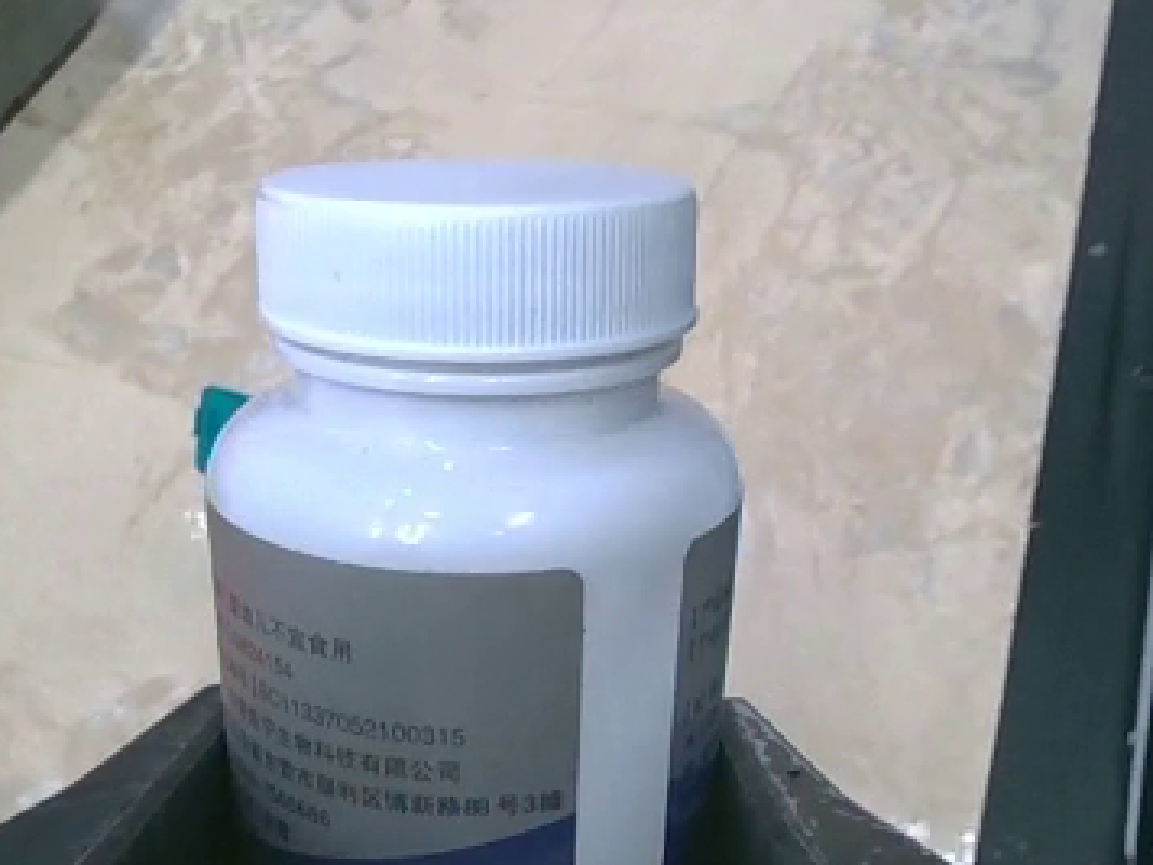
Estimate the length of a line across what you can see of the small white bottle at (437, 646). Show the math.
Physical span ≈ 4.6 cm
Opposite edges: (218, 646), (727, 646)
Span in pixels = 727 − 218 = 509 px
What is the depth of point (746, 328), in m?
0.391
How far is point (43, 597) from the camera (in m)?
0.334
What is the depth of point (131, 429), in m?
0.364
